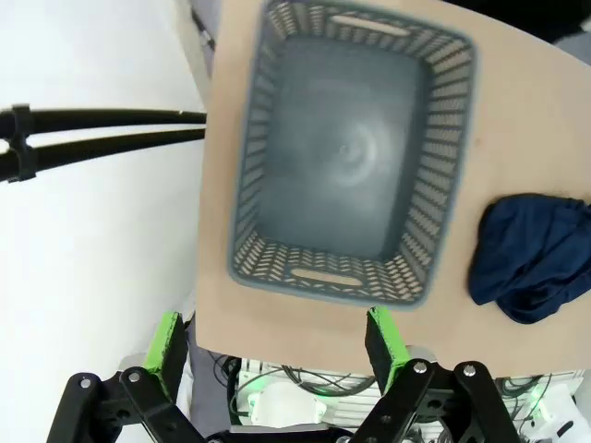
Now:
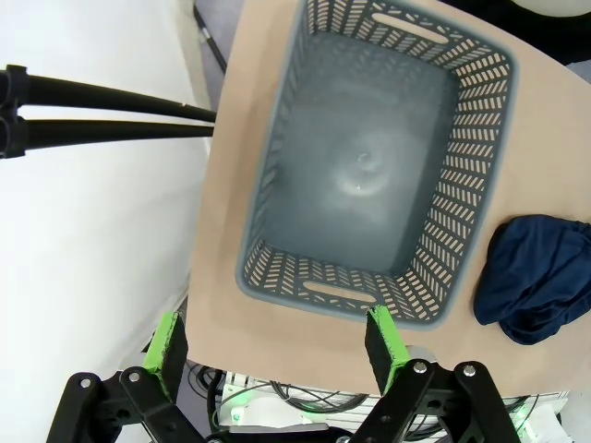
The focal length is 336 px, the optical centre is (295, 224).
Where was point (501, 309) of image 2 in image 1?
[495, 289]
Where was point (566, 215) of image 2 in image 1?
[558, 193]
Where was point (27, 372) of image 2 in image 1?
[52, 367]
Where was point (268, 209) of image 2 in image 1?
[259, 204]
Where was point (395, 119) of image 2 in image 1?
[372, 111]
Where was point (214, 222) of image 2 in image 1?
[213, 220]
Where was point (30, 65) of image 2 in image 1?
[36, 89]
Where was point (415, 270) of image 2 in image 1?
[401, 254]
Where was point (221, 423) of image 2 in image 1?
[239, 409]
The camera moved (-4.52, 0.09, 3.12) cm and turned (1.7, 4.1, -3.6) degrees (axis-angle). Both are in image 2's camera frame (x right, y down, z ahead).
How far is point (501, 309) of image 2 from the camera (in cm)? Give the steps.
Match in image 1: (495, 289)
Lens distortion: too large to triangulate
Depth by eye: about 41.5 cm
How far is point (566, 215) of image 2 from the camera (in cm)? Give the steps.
Match in image 1: (558, 193)
Lens distortion: too large to triangulate
Depth by eye: about 41.8 cm
